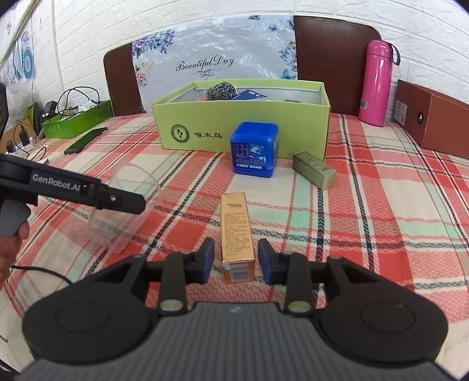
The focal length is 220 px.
(1) Hey, which is nearer the camera, the phone or the gold box at [236, 229]?
Solution: The gold box
(2) Out of the pink bottle and the blue cube box at [255, 149], which is closer in?
Solution: The blue cube box
(3) Exceeds 0.037 m in width: the blue cube box at [255, 149]? Reply YES or NO.
Solution: YES
(4) Please report the distance between the lens and the olive bar box at [314, 170].
Solution: 0.253 m
